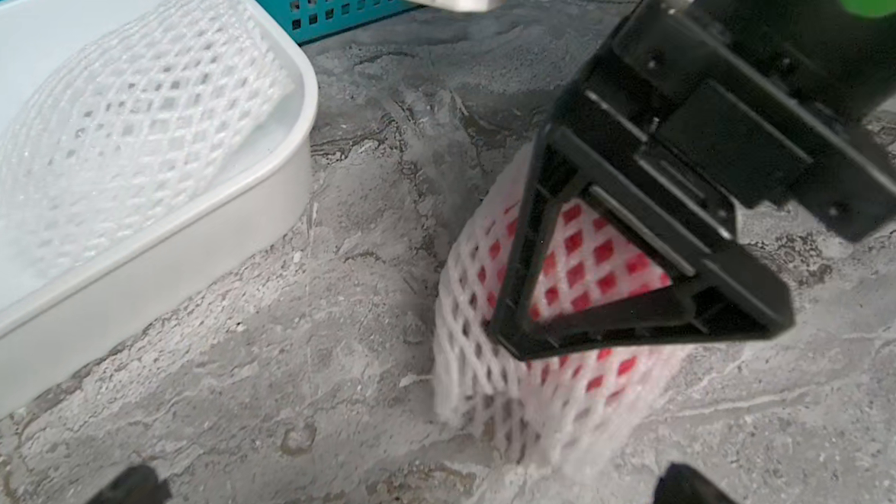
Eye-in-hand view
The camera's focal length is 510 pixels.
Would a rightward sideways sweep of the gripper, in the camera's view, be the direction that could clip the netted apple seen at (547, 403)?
Yes
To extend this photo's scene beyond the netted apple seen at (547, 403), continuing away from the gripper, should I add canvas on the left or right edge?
Right
